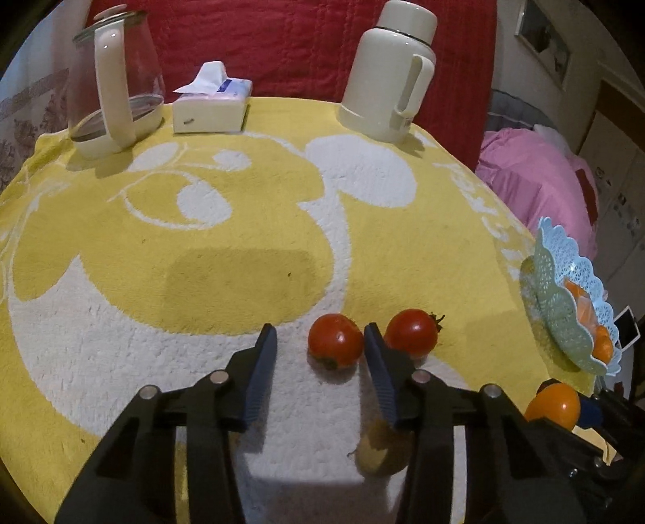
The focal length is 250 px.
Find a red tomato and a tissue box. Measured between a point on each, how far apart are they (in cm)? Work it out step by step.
Red tomato: pixel (334, 339), depth ≈ 11.1 cm
Tissue box: pixel (220, 111), depth ≈ 24.3 cm
Gap in the image plane ≈ 25.8 cm
Depth gap = 24.3 - 11.1 = 13.2 cm
Straight-line distance = √(gap in the image plane² + depth gap²) = √(25.8² + 13.2²) = 29.0 cm
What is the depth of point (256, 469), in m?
0.083
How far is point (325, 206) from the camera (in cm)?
20.6
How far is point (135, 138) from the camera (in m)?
0.218
